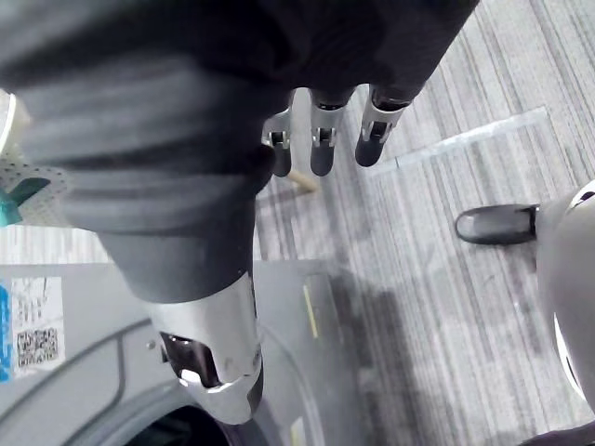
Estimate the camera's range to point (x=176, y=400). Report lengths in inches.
10.1
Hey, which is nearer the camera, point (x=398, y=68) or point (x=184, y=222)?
point (x=184, y=222)
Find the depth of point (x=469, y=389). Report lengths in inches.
19.0
